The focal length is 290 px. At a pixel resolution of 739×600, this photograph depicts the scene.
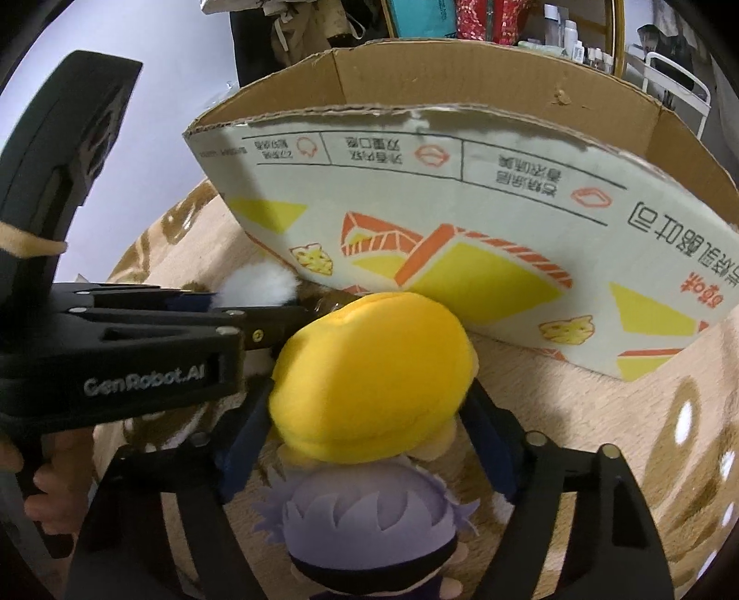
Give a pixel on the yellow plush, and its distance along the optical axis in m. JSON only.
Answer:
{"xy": [374, 373], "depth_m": 0.090}

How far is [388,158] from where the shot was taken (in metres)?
0.071

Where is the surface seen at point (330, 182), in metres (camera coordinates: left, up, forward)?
(0.013, 0.042, 0.089)

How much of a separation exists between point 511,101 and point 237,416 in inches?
8.93

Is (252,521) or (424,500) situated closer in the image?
(424,500)

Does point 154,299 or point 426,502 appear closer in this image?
point 426,502

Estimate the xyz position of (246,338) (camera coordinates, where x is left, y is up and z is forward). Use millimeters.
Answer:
(48, -13, 106)

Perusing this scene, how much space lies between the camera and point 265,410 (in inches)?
3.78

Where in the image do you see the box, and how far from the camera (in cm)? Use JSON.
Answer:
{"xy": [462, 221], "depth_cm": 8.0}

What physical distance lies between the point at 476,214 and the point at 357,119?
42 mm

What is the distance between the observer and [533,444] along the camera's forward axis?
69mm

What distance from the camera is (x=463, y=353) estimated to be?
0.318 ft

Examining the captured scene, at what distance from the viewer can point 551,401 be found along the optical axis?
11.5 cm

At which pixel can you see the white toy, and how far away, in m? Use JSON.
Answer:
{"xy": [258, 286], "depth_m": 0.138}

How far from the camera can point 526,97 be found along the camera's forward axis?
12.6cm

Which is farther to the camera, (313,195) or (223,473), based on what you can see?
(313,195)

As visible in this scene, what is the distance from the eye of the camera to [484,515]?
97 millimetres

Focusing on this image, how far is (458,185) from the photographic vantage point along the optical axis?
0.069 m

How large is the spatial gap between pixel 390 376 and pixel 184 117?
116.9 cm
